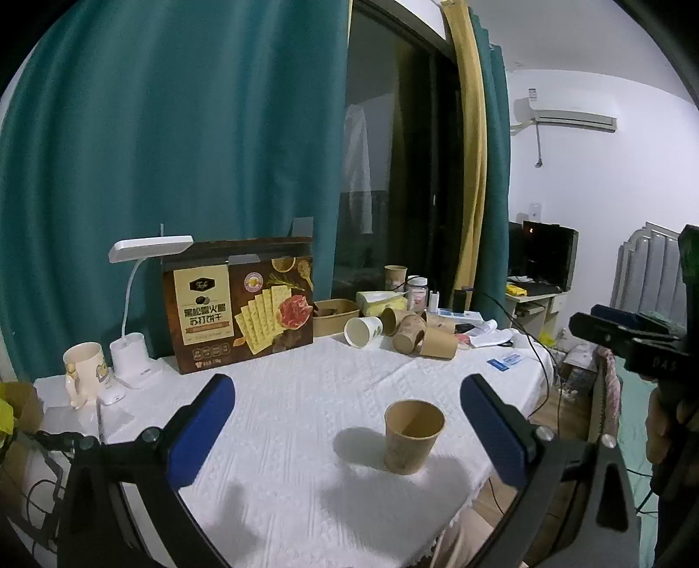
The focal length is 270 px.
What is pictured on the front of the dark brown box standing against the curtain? It shows a row of pale yellow crackers beside a piece of red meat, along with a light label with Chinese writing.
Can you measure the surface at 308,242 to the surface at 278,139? 29.5 cm
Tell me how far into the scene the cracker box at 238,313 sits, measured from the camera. 53.3 cm
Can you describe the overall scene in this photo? A gripper's two jaws reach over a table covered with a white cloth, with a paper cup standing between them. Behind it are a lamp, a mug, a printed box and a cluster of cups in front of teal curtains and a dark window. To the right, the room continues with a monitor on a desk and an air conditioner on the wall.
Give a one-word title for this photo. Tabletop
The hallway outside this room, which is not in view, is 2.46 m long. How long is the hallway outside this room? The hallway outside this room is 2.46 m long.
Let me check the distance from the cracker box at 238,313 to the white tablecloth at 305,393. 21.9 cm
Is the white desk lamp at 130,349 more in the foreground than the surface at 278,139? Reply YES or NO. YES
